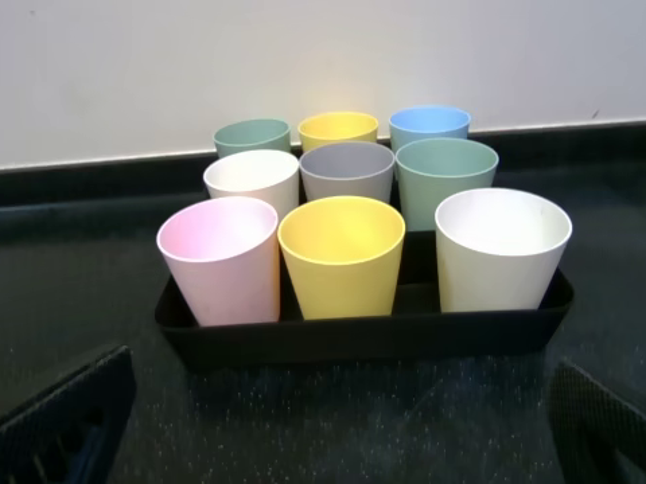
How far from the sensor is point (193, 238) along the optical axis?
32.8 centimetres

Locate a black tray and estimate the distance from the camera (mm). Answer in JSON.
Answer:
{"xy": [354, 336], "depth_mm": 300}

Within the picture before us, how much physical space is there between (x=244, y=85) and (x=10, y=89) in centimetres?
29.4

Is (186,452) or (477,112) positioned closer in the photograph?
(186,452)

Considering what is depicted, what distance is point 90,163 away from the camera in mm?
571

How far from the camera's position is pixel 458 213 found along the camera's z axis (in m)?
0.33

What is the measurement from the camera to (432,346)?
0.31 metres

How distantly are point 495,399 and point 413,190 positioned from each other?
17.7 cm

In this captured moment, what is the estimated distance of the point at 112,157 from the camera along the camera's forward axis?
1.886 feet

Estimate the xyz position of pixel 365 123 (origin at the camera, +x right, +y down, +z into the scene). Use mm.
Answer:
(49, -136, 500)

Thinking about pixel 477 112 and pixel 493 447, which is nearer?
pixel 493 447

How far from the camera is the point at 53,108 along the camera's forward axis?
0.55 m

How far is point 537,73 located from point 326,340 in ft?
1.41

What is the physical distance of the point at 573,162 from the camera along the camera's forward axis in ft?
1.87

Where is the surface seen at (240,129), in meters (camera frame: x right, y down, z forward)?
(-0.095, -0.129, 0.501)

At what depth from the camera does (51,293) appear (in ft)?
1.36

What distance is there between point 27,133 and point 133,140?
13.9cm
